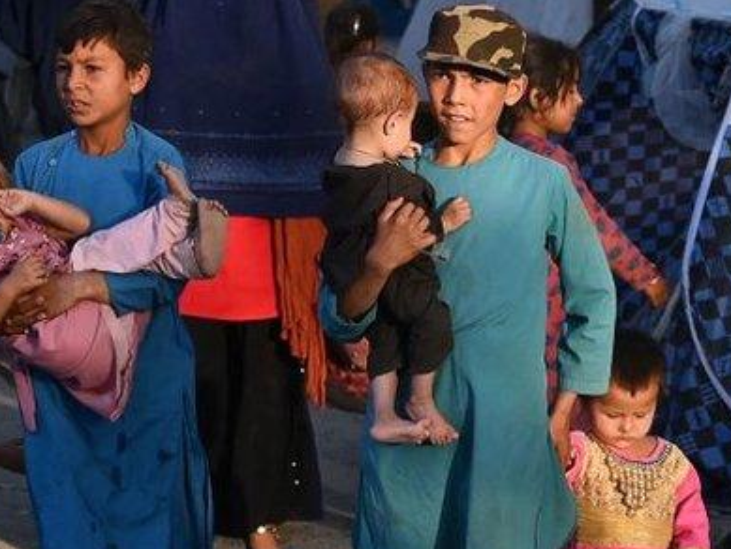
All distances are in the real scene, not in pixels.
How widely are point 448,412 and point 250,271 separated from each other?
1847 millimetres

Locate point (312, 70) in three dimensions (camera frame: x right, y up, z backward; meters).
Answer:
(-0.13, 0.52, -6.42)

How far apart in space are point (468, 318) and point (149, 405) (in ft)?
2.46

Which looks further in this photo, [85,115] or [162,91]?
[162,91]

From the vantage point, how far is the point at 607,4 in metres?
10.6

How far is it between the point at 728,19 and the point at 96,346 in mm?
3709

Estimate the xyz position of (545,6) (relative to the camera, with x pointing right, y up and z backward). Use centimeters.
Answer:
(79, 118, -1115)

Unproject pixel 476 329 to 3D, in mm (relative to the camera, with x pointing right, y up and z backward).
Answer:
(199, -100, -4535)

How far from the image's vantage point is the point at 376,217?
4449 millimetres

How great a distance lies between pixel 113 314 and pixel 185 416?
0.32 meters

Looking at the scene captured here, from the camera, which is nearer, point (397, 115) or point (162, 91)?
point (397, 115)

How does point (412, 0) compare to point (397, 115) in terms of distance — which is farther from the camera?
point (412, 0)

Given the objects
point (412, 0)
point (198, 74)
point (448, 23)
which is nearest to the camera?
point (448, 23)

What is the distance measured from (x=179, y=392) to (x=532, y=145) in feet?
4.92

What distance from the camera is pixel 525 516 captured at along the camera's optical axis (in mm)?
4549

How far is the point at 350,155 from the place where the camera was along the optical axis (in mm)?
5012

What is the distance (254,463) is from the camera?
643 cm

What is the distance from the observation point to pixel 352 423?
8.68 m

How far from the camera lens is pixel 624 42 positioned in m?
8.45

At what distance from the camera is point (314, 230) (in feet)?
20.9

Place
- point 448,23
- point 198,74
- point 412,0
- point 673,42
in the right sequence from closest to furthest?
point 448,23
point 198,74
point 673,42
point 412,0

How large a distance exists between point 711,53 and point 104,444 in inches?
145

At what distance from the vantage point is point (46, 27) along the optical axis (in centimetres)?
879
